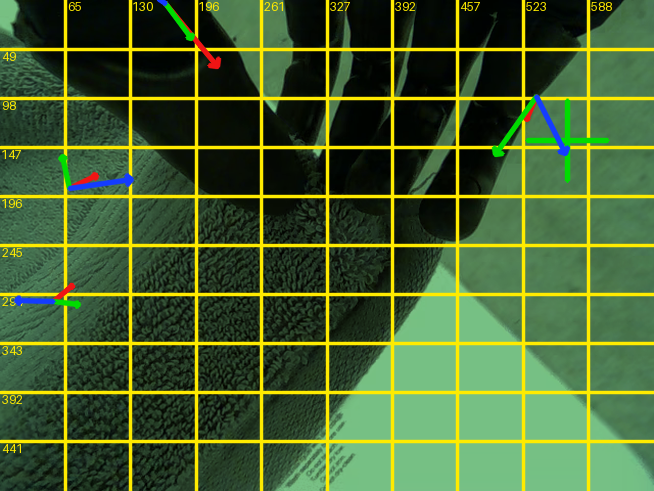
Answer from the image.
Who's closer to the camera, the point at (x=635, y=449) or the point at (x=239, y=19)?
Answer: The point at (x=635, y=449).
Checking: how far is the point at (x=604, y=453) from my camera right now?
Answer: 49.0cm.
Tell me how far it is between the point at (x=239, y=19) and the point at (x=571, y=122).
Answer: 60.2cm.
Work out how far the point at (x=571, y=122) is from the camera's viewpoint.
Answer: 51.4cm.
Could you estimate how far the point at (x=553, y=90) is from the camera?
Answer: 51.9cm.
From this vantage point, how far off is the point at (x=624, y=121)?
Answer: 48.6cm.
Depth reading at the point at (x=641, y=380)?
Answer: 52.5cm.
